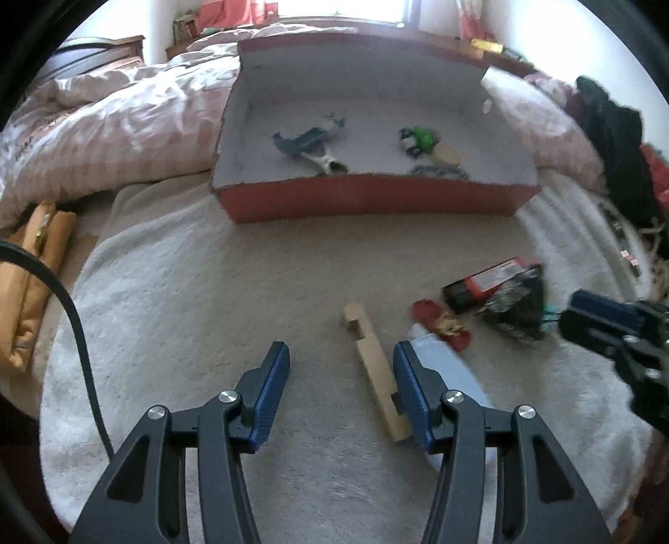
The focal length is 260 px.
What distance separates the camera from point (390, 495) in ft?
0.29

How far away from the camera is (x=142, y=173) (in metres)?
0.21

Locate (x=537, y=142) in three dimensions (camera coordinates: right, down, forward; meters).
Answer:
(0.295, -0.206, 0.253)

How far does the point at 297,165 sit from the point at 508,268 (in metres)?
0.19

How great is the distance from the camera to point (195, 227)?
0.19 meters

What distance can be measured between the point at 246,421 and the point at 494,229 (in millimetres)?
231

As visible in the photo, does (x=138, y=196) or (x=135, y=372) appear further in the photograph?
(x=138, y=196)

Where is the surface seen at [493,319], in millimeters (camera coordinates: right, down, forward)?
(92, 23, 132)

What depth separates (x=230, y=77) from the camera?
8.96 inches

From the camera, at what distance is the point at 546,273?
0.17 metres

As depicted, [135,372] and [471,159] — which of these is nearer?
[135,372]

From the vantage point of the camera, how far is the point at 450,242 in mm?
184

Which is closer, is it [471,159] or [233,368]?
[233,368]

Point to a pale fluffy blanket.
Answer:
(209, 293)

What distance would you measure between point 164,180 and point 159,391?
0.23 metres

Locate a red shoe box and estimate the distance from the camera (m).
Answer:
[368,197], 0.176 m

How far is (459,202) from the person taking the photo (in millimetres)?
188

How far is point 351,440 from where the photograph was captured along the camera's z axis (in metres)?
0.10

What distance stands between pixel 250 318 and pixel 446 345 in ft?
0.36

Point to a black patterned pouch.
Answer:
(514, 306)
